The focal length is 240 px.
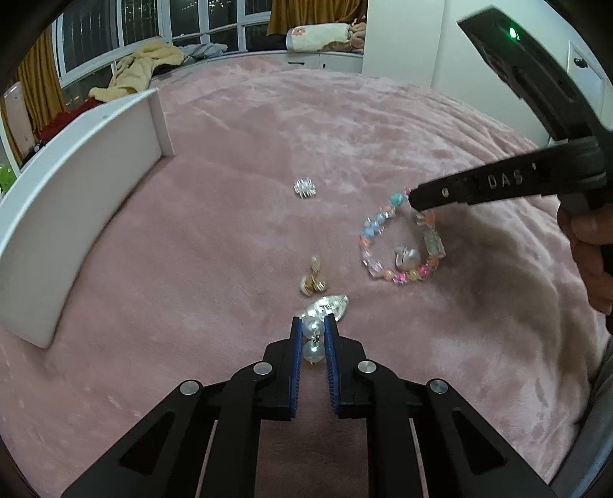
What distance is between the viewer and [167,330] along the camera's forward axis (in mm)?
137

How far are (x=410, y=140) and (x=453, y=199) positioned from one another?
205 mm

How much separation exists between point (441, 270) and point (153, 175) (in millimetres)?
318

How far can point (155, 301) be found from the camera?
14.6cm

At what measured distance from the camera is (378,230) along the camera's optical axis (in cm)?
18.4

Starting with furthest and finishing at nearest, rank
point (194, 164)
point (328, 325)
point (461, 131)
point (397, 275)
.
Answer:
1. point (461, 131)
2. point (194, 164)
3. point (397, 275)
4. point (328, 325)

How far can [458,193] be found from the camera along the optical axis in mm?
119

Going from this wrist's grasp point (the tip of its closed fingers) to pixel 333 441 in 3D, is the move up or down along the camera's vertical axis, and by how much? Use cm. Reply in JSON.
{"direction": "down", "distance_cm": 6.5}

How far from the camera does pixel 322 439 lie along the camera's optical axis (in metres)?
0.105

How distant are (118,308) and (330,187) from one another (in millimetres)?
216

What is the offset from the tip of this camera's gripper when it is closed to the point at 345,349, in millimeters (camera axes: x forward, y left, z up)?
(-42, -14, 1)

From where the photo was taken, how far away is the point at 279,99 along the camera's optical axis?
0.367 meters

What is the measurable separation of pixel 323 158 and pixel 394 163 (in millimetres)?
83

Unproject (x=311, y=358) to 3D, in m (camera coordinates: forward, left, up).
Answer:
(0.119, -0.001, -0.050)

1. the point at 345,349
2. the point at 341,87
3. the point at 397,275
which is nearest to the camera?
the point at 345,349

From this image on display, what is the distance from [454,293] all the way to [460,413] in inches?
4.71

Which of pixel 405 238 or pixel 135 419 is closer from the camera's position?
pixel 135 419

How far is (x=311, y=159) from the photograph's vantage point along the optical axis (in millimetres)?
241

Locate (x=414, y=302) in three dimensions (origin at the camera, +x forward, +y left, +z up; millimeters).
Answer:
(148, -72, -26)

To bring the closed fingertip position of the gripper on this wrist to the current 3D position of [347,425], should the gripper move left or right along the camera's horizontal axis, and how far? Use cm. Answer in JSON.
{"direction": "right", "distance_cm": 2.2}

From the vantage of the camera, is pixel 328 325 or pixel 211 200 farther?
pixel 211 200

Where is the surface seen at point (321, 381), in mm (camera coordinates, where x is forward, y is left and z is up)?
(126, -7, -69)

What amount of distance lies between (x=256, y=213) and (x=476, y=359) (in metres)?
0.201

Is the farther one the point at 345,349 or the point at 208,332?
the point at 208,332

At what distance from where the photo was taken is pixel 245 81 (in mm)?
451

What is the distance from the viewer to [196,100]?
0.358m

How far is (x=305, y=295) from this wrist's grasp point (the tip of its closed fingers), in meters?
0.030
